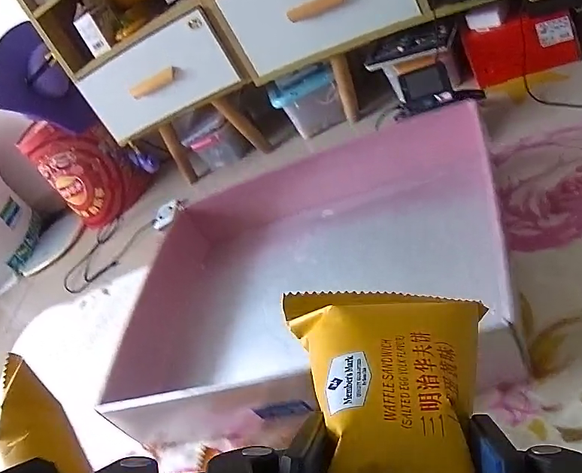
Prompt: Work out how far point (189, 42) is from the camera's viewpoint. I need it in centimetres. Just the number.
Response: 111.8

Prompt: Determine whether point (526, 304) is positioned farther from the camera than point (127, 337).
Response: No

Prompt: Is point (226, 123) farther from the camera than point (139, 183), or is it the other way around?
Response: point (139, 183)

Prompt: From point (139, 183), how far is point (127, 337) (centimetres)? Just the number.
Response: 124.2

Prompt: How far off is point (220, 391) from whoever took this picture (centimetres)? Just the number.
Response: 27.7

